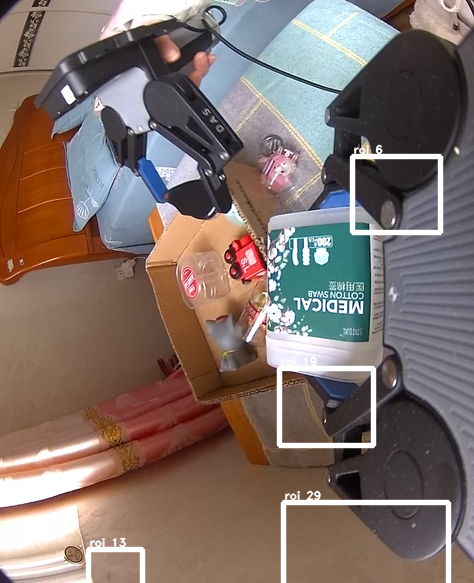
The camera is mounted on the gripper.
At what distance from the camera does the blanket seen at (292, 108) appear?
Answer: Roughly 10.8 inches.
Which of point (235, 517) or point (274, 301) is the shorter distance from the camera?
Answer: Point (274, 301).
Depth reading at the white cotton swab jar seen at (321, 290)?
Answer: Roughly 4.6 inches.
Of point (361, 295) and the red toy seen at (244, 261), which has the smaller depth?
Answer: Point (361, 295).
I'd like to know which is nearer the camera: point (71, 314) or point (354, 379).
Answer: Point (354, 379).
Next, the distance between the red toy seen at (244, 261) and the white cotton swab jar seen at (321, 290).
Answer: Roughly 8.0 inches.
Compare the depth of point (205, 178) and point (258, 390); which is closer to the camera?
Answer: Point (205, 178).
